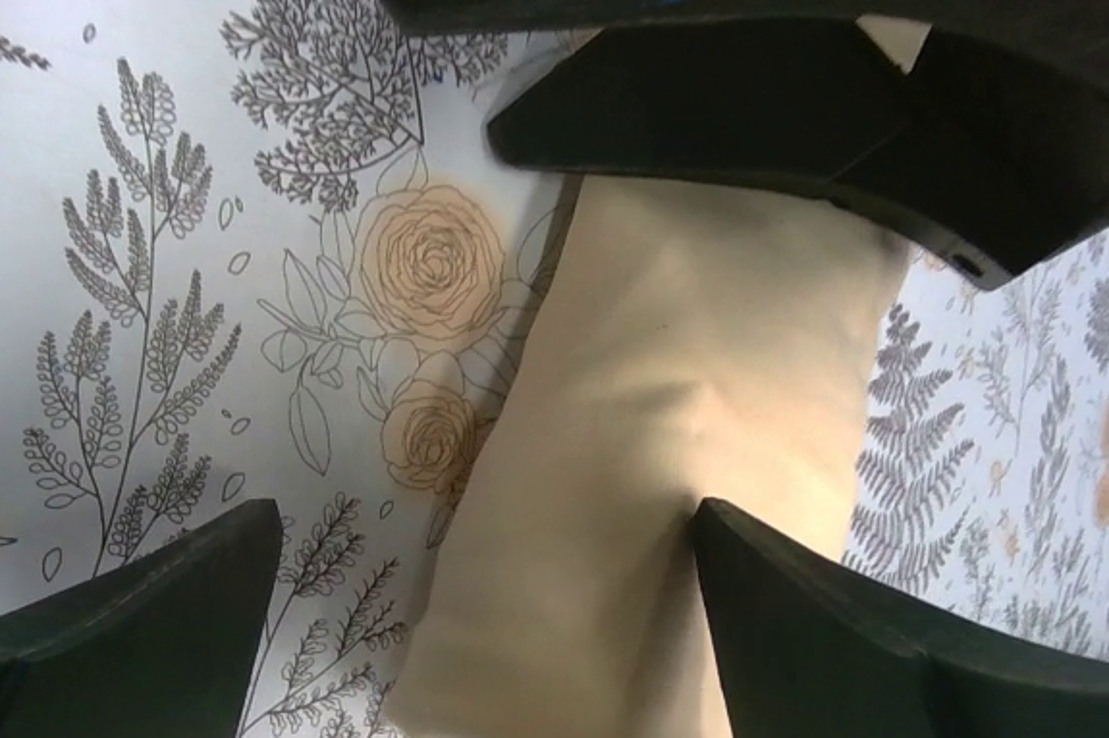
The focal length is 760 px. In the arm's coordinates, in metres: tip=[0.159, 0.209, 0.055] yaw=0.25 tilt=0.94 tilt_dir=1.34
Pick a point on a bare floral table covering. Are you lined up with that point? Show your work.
Bare floral table covering: pixel (203, 226)
Where the gripper would land if it went straight down: (397, 487)
Error right in the picture ~ -0.044 m
Error up in the picture ~ 0.058 m
Picture right, in the arm's axes = (cos(yaw), sin(yaw)) = (cos(0.25), sin(0.25)) = (0.969, 0.247)
Picture up, in the arm's axes = (-sin(yaw), cos(yaw)) = (-0.247, 0.969)
Move = error right * picture right + error up * picture up = -0.044 * (0.969, 0.247) + 0.058 * (-0.247, 0.969) = (-0.057, 0.045) m
Target = tip + move = (0.159, 0.209) + (-0.057, 0.045) = (0.102, 0.254) m
Length of the move = sqrt((-0.057)**2 + 0.045**2) = 0.073 m
Lined up (within 0.02 m)? 0.073 >= 0.02, so no
